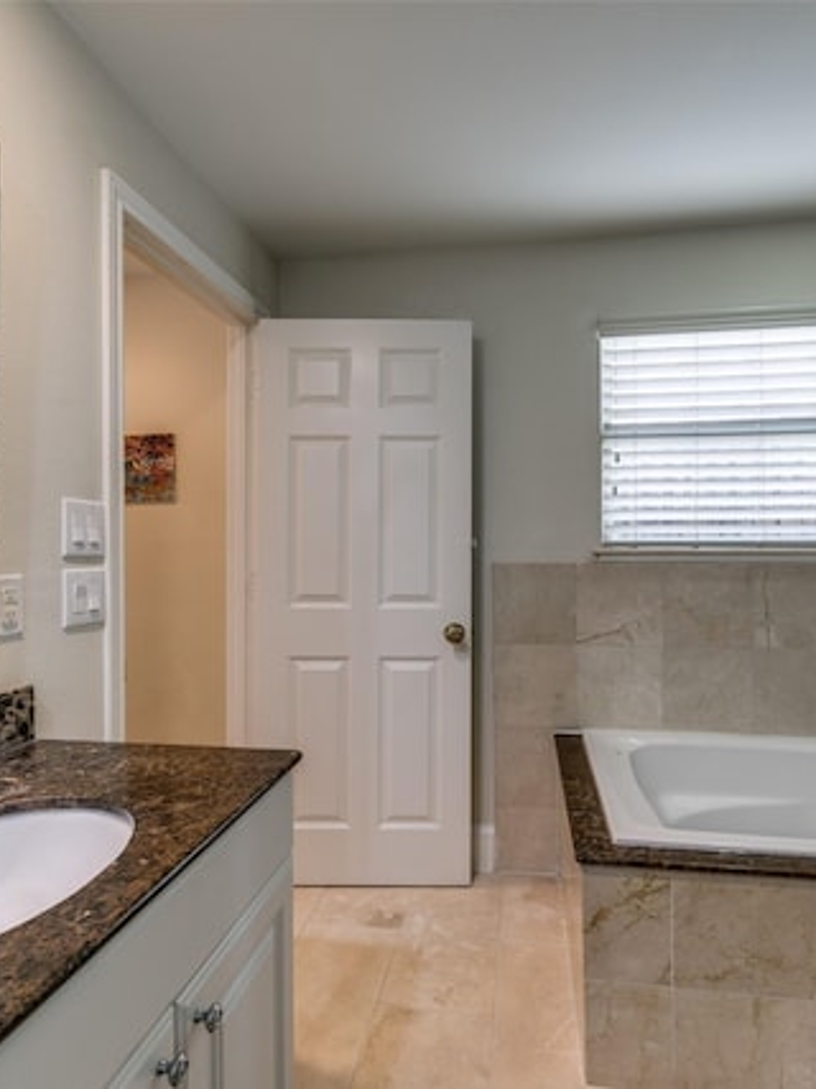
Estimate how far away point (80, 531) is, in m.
1.438
